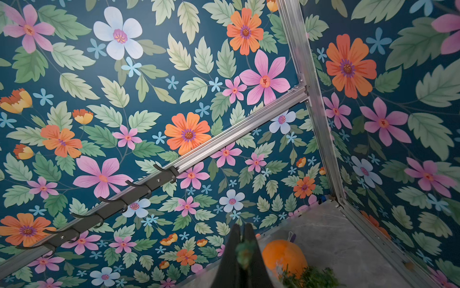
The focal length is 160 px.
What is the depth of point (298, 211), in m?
0.588
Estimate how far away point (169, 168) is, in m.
0.418
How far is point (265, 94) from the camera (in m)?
0.411
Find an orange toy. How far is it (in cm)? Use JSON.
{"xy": [283, 256], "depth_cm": 42.5}
